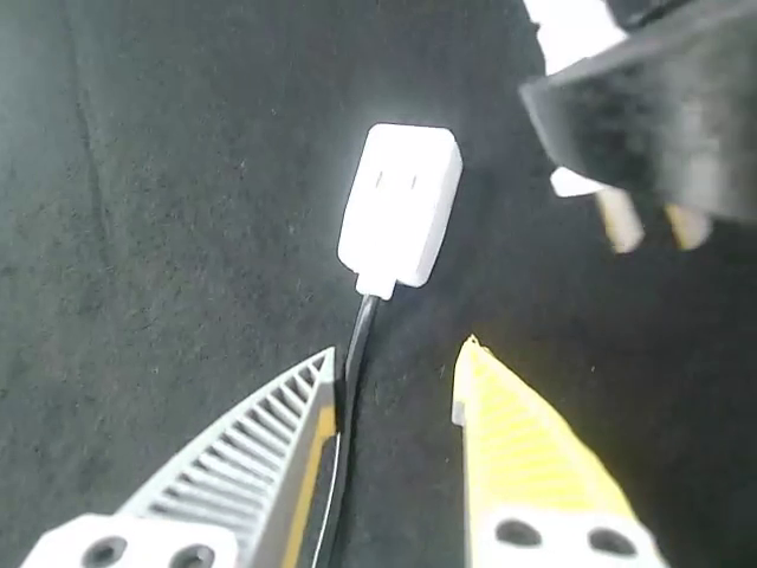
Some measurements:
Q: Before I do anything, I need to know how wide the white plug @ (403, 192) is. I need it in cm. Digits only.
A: 3.4
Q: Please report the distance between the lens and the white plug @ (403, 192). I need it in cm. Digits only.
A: 17.5
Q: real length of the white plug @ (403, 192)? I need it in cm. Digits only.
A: 5.8
